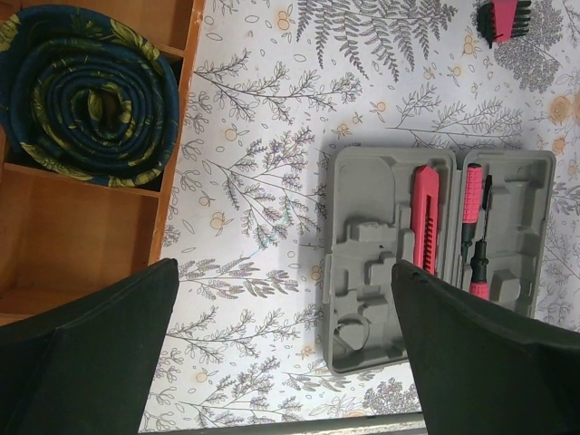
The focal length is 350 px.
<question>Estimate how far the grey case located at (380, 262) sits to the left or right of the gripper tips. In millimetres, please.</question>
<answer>Roughly 84 millimetres right for the grey case.</answer>
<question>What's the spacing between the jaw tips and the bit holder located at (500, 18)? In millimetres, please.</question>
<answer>336 millimetres away.</answer>
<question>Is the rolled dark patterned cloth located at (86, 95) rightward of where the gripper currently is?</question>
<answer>No.</answer>
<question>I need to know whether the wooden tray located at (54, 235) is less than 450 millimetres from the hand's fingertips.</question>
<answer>Yes.</answer>
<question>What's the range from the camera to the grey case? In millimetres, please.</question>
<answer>319 millimetres, roughly.</answer>
